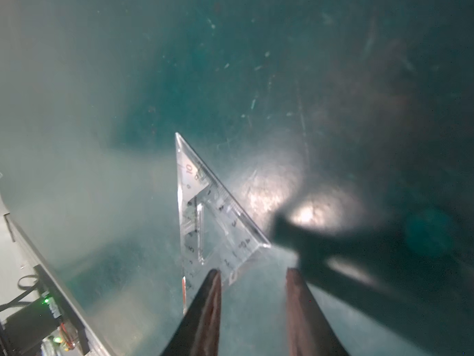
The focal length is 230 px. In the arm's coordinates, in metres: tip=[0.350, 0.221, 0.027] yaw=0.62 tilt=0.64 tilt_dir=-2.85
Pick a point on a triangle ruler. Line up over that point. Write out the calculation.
Triangle ruler: at (225, 226)
Where the gripper would land: (269, 259)
Error right in the picture ≈ -0.026 m
Error up in the picture ≈ 0.008 m
Picture right, in the arm's axes = (cos(yaw), sin(yaw)) = (cos(0.62), sin(0.62)) = (0.814, 0.581)
Picture up, in the arm's axes = (-sin(yaw), cos(yaw)) = (-0.581, 0.814)
Move = error right × picture right + error up × picture up = -0.026 × (0.814, 0.581) + 0.008 × (-0.581, 0.814) = (-0.026, -0.009) m
Target = tip + move = (0.350, 0.221) + (-0.026, -0.009) = (0.324, 0.212) m
Distance to move = √((-0.026)² + (-0.009)²) = 0.028 m
Already lined up (within 0.02 m)? 0.028 ≥ 0.02, so no
